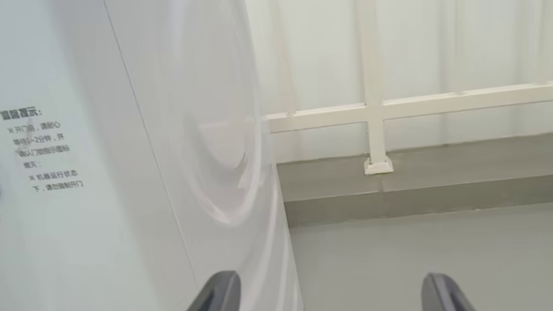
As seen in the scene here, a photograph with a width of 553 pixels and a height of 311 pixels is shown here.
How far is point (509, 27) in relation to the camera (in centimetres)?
115.0

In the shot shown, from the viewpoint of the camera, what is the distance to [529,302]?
0.73m

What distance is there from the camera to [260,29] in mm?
1219

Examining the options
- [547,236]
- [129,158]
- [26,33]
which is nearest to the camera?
[26,33]

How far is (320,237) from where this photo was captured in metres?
1.09

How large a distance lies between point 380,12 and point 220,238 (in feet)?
3.09

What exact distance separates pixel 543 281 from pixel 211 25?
2.340 ft

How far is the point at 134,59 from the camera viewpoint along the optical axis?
1.006 ft

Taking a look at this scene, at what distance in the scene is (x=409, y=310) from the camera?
2.542 ft

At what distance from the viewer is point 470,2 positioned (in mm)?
1151

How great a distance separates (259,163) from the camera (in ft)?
2.02

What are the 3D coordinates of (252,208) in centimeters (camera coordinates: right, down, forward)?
(-2.9, 6.3, 54.9)

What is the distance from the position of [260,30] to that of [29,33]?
1010 millimetres

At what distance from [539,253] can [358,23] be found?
0.65 meters

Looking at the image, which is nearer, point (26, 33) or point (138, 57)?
point (26, 33)

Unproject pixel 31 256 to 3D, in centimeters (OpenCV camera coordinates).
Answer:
(-15.8, 6.5, 30.3)

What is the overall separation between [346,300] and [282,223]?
23.8cm

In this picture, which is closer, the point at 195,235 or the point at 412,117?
the point at 195,235

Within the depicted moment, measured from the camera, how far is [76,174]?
0.866 feet

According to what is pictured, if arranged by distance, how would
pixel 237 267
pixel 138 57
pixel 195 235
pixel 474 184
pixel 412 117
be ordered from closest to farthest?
pixel 138 57, pixel 195 235, pixel 237 267, pixel 474 184, pixel 412 117

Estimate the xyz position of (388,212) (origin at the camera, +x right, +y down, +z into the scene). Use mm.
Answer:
(275, 139, 1114)

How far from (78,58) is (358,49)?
1036 millimetres

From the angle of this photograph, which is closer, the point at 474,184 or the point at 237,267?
the point at 237,267
